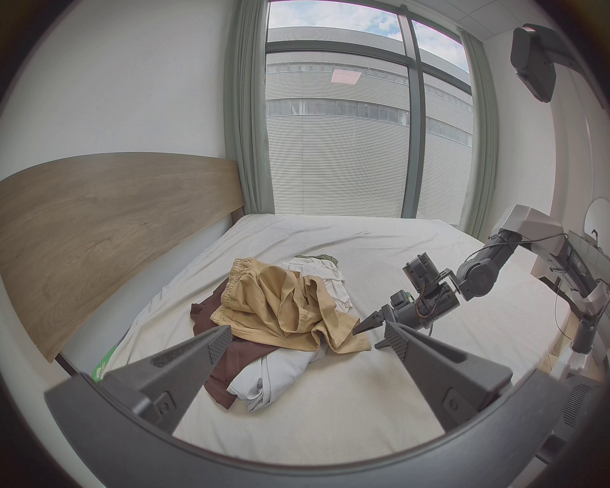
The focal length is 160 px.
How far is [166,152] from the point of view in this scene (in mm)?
502

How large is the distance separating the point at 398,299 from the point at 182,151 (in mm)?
1076

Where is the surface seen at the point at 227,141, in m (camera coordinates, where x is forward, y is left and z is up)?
(1.144, 0.631, 0.844)

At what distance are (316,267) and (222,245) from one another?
0.524m

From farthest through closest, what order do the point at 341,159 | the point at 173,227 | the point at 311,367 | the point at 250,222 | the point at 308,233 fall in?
the point at 341,159
the point at 250,222
the point at 308,233
the point at 173,227
the point at 311,367

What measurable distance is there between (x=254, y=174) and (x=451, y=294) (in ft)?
4.585

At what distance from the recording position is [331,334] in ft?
1.033

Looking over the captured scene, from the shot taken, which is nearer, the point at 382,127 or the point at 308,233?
the point at 308,233

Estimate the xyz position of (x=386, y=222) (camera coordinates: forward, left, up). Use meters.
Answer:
(1.231, -0.653, 0.172)

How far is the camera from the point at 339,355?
31.5cm

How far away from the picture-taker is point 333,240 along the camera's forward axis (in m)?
0.877

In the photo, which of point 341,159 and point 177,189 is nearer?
point 177,189

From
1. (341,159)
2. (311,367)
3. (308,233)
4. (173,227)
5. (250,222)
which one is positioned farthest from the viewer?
(341,159)

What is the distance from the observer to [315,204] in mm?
1505

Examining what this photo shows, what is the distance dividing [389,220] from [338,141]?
0.826 m

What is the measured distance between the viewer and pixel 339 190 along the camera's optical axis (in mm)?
1464

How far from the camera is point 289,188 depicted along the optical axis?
4.753 feet

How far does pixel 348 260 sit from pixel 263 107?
1.293 metres

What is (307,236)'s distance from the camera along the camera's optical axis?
36.93 inches

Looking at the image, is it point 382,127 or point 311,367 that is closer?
point 311,367

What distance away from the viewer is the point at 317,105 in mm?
1173

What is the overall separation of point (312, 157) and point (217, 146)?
792 millimetres

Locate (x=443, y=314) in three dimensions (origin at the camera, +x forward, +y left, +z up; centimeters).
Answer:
(22.1, -24.3, -12.2)
